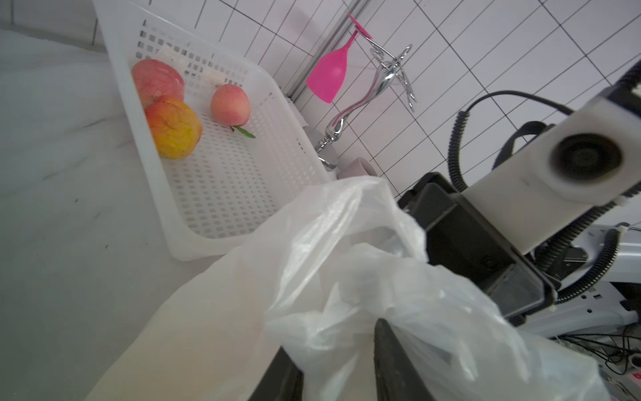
how far away is the point at (528, 269) from the camera in this shot
Roughly is fine.
128mm

What's the range from the camera to the point at (552, 37)? Roughly is fine.
503mm

How much distance separates the camera from the point at (466, 43)? Roughly is fine.
573mm

Determine whether the point at (70, 248) is located at a distance greater than 80mm from the camera. (yes/no)
yes

What's the distance to the point at (534, 14) from the camera position? Roughly is fine.
508mm

Tell which is farther away: the point at (385, 372) or the point at (151, 98).
the point at (151, 98)

